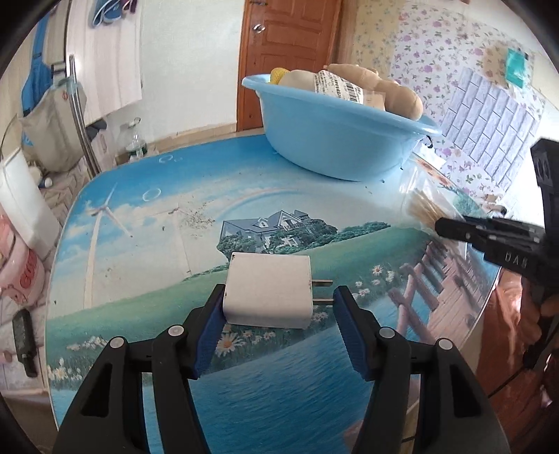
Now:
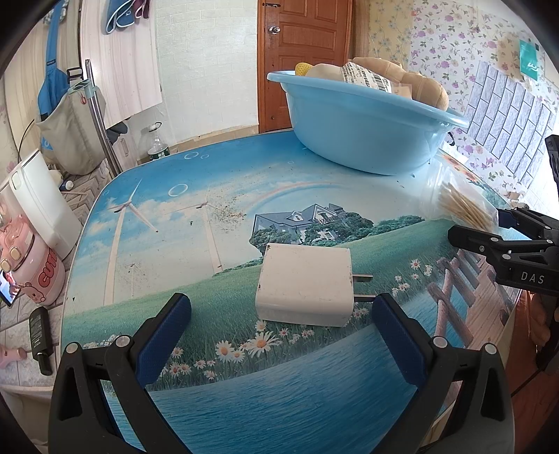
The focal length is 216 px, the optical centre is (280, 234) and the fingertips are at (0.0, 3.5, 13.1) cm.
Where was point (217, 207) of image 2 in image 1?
[188, 213]
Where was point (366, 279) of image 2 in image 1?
[326, 284]
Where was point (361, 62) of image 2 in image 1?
[336, 69]
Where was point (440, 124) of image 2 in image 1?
[411, 132]
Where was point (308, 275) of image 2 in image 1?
[269, 284]
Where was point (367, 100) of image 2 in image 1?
[336, 110]
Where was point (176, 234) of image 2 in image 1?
[149, 239]
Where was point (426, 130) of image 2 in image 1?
[396, 139]
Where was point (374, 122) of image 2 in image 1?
[342, 132]
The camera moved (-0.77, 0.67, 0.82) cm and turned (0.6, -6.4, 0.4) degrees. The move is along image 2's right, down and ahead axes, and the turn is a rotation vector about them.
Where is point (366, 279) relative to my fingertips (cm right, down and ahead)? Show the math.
Match in image 1: (326, 284)
Lens distortion: too large to triangulate
Estimated depth ≈ 12.4 cm
Right of the camera ≈ 5.3 cm
Down from the camera ≈ 2.8 cm
From the fingertips = (right, down, depth) - fingertips = (5.3, 2.8, 12.4) - (0.0, 3.5, 13.1) = (5.3, -0.7, -0.7) cm
If I closed now, would that point be between the fingertips? no
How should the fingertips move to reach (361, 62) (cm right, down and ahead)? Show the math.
Match in image 1: (336, 69)
Lens distortion: too large to triangulate
Estimated depth ≈ 17.3 cm
Right of the camera ≈ 9.1 cm
Down from the camera ≈ -19.5 cm
From the fingertips = (right, down, depth) - fingertips = (9.1, -19.5, 17.3) - (0.0, 3.5, 13.1) = (9.1, -23.0, 4.2) cm
If I closed now, would that point be between the fingertips? no
